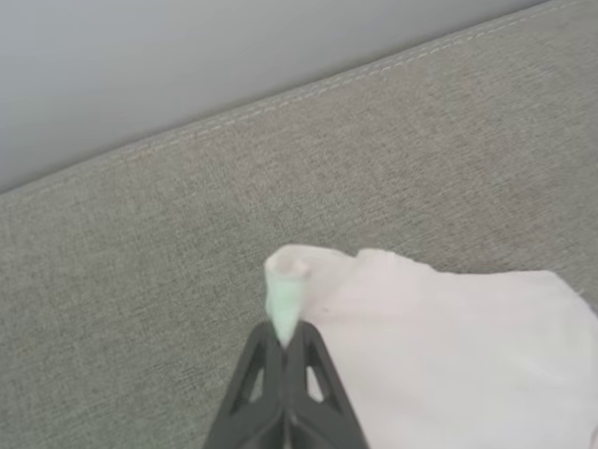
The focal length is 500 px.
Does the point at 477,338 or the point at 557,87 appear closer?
the point at 477,338

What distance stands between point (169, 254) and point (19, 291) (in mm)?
56

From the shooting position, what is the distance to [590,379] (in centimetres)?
16.8

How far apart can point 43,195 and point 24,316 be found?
0.049 meters

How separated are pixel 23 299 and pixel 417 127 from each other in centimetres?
17.0

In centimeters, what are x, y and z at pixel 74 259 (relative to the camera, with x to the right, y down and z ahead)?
(-8.5, 1.3, 18.7)

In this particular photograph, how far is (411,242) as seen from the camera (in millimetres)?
193

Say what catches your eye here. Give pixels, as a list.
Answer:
- cushion (357, 74)

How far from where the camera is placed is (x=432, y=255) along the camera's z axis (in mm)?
191

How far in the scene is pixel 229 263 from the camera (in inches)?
7.38

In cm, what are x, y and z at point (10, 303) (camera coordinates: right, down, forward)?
(-10.6, 2.9, 18.0)

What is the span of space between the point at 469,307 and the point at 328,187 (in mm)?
70

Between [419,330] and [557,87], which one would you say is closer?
[419,330]

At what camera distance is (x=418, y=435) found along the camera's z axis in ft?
0.507

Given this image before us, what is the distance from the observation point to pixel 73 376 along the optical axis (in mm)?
171

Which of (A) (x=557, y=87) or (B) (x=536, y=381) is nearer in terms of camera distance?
(B) (x=536, y=381)

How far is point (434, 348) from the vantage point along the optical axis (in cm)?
16.6

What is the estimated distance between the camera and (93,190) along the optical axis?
199 millimetres
